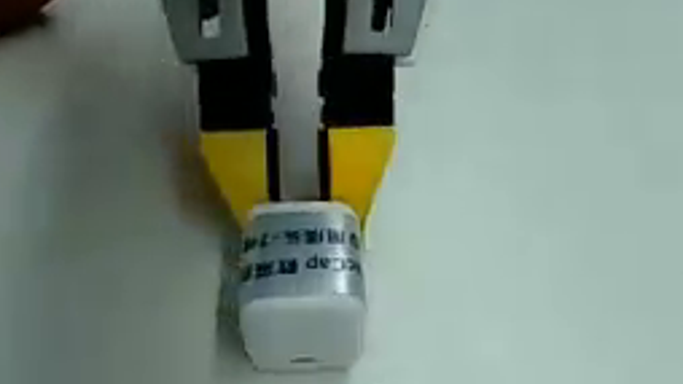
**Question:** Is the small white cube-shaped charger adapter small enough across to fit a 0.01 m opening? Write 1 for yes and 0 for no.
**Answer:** 0

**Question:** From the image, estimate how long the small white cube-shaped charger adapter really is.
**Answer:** ~0.047 m

